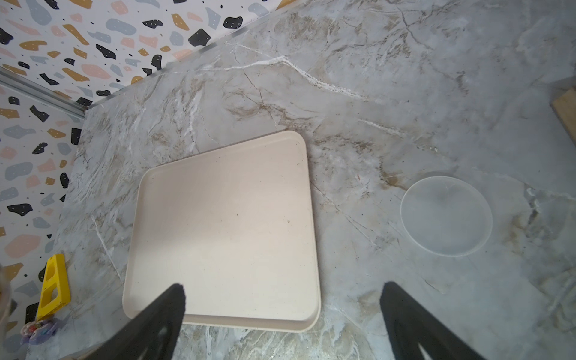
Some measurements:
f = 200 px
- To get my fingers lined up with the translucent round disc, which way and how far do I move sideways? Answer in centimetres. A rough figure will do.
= 18 to the right
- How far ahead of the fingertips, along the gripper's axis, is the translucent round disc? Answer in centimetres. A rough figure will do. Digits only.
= 13
